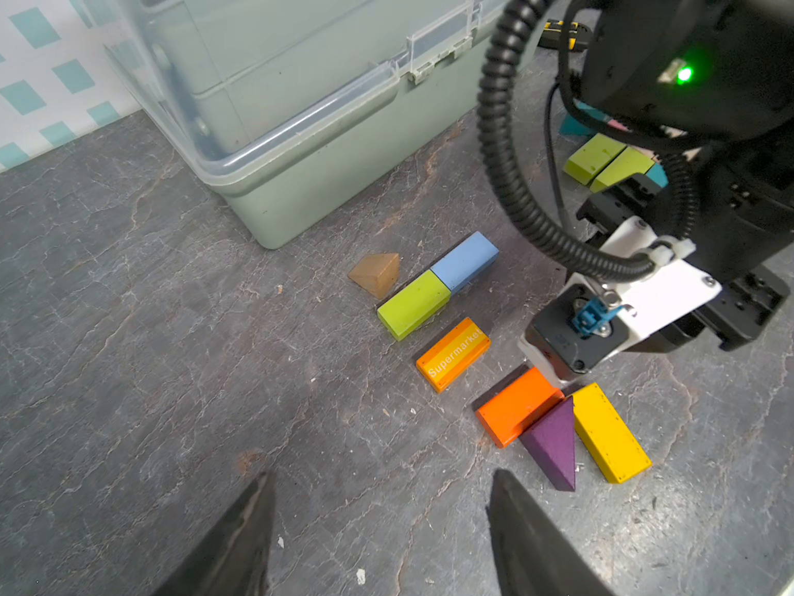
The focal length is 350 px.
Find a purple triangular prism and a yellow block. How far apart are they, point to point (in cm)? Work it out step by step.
Purple triangular prism: at (548, 439), depth ≈ 23.5 cm
Yellow block: at (607, 436), depth ≈ 24.5 cm
Gap in the image plane ≈ 4.7 cm
Depth gap = 24.5 - 23.5 = 1.0 cm
Straight-line distance = √(gap in the image plane² + depth gap²) = √(4.7² + 1.0²) = 4.8 cm
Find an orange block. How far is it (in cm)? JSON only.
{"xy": [528, 398], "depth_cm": 25.9}
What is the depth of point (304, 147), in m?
0.262
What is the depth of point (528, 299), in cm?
30.9
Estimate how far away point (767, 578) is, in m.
0.219
